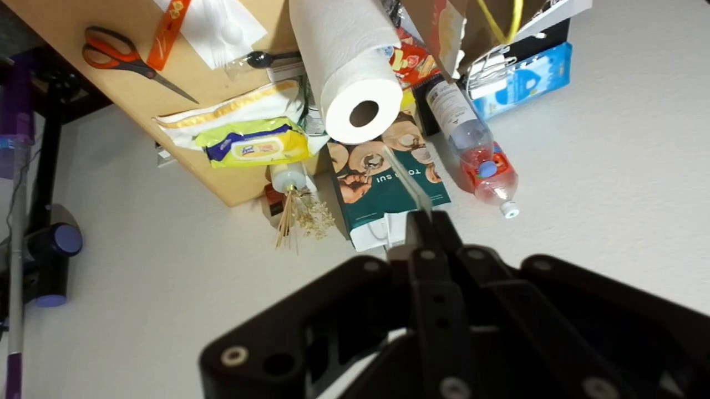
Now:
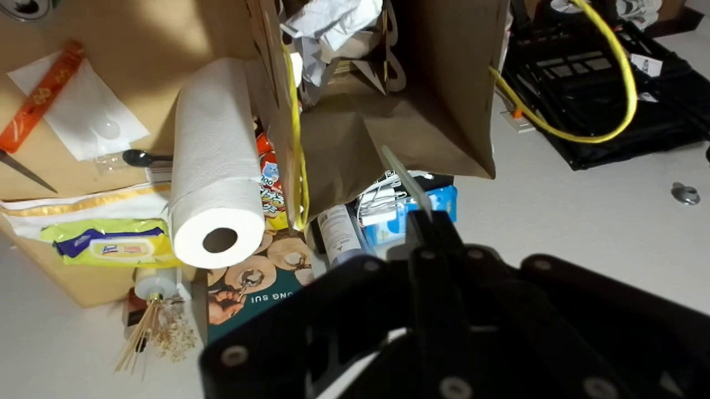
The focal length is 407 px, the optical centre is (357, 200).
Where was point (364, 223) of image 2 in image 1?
[472, 96]
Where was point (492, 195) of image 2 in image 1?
[610, 48]
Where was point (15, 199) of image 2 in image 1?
[167, 114]
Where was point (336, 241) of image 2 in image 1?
[451, 115]
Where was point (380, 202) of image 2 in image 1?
[490, 71]
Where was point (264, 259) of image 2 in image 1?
[380, 143]
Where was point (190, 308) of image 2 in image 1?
[318, 198]
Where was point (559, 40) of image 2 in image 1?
out of view
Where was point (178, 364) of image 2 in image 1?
[322, 240]
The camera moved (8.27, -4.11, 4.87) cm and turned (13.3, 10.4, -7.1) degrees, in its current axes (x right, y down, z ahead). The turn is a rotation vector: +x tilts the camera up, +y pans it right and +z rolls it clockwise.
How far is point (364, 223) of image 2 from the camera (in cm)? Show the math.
Match in image 1: (472, 96)
Lens distortion: small
Corrected for the turn = (472, 96) rotated by (-13.3, -10.4, 7.1) degrees = (399, 204)
Parallax in x = 399 − 364 = 35 px
Pixels from centre = 399 − 357 = 42 px
Depth = (focal length × move right − pixels from centre × move ahead) ÷ parallax = (407 × 8.27 − 42 × 4.87) ÷ 35 = (3365.89 − 204.54) ÷ 35 = 3161.35 ÷ 35 = 90.3 cm
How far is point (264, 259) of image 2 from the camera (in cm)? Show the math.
Match in image 1: (380, 143)
Lens distortion: small
Corrected for the turn = (380, 143) rotated by (-13.3, -10.4, 7.1) degrees = (307, 237)
Parallax in x = 307 − 264 = 43 px
Pixels from centre = 307 − 357 = -50 px
Depth = (focal length × move right − pixels from centre × move ahead) ÷ parallax = (407 × 8.27 − (-50) × 4.87) ÷ 43 = (3365.89 − (-243.5)) ÷ 43 = 3609.39 ÷ 43 = 83.9 cm
